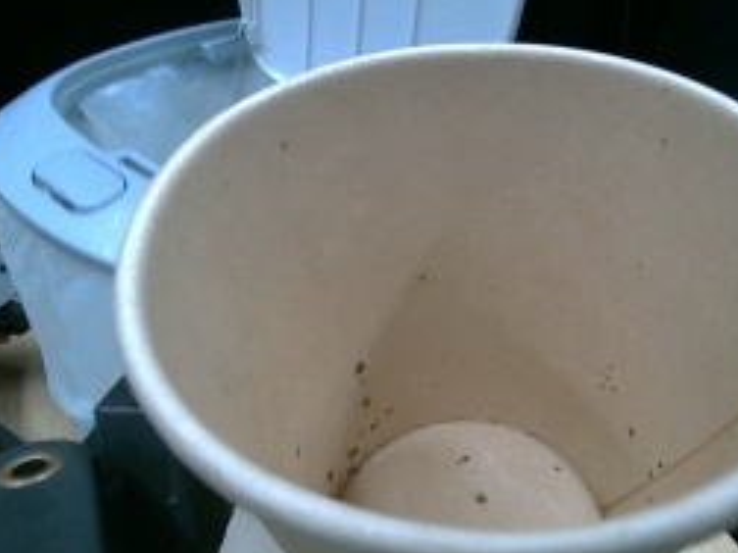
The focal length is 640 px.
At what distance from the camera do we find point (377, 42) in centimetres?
30.2

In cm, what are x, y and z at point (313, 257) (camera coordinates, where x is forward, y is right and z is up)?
(10.4, -0.9, 0.3)

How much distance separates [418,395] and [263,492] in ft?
0.354

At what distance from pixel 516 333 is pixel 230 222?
0.073 m

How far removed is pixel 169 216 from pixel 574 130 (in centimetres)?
5.9

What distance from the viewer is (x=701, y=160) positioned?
3.21 inches

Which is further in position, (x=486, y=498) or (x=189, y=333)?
(x=486, y=498)

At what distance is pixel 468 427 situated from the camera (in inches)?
6.26

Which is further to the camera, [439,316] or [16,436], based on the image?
[16,436]

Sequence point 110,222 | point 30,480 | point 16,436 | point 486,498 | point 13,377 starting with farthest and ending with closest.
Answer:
point 13,377 > point 16,436 > point 110,222 > point 486,498 > point 30,480

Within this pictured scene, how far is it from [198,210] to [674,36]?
1697 mm

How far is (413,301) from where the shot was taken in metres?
0.132

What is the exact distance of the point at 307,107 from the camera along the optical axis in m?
0.090

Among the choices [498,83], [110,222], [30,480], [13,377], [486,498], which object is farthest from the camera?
[13,377]

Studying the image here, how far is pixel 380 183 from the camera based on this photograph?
0.348 ft

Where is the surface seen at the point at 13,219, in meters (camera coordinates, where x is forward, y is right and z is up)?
(0.240, -0.130, 0.021)

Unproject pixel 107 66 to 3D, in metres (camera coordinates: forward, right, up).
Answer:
(0.310, -0.124, 0.100)

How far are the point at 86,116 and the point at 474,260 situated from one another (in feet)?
0.817

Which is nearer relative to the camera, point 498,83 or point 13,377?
point 498,83

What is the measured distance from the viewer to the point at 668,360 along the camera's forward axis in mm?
94

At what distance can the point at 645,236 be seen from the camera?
93mm

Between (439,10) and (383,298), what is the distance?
18.9cm

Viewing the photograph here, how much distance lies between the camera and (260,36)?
351mm
